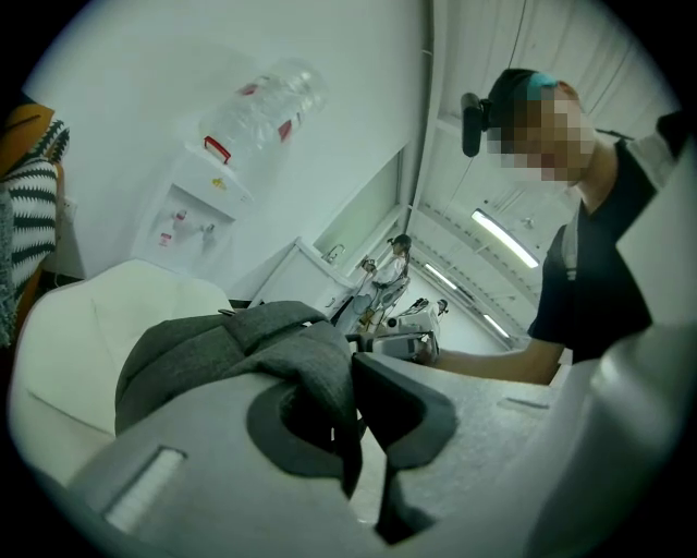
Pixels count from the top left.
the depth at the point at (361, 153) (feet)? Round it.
4 feet
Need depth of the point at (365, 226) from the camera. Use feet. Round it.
9 feet
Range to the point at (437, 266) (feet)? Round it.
14 feet
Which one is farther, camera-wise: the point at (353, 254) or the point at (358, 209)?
The point at (353, 254)
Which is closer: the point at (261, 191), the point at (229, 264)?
The point at (261, 191)
